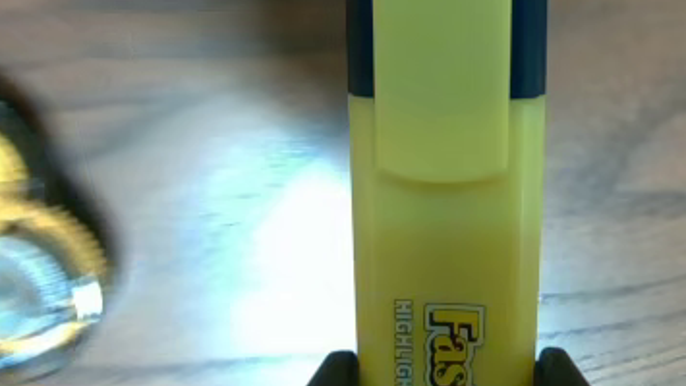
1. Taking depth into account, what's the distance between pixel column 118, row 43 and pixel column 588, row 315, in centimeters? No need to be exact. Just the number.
14
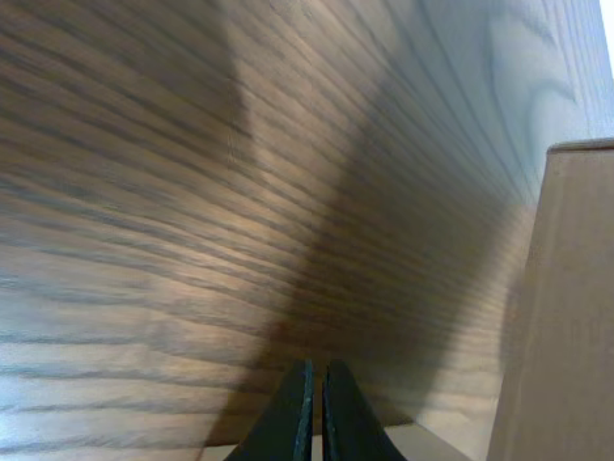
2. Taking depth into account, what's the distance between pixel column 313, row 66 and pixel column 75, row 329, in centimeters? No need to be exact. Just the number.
11
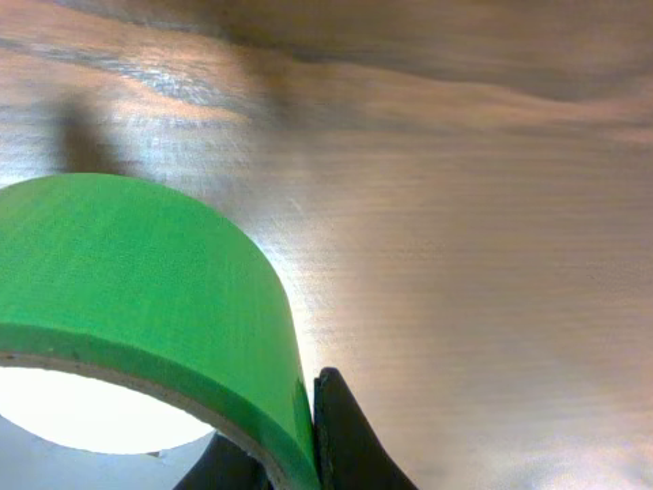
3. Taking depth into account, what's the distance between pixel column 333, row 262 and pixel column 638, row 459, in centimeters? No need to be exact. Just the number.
24
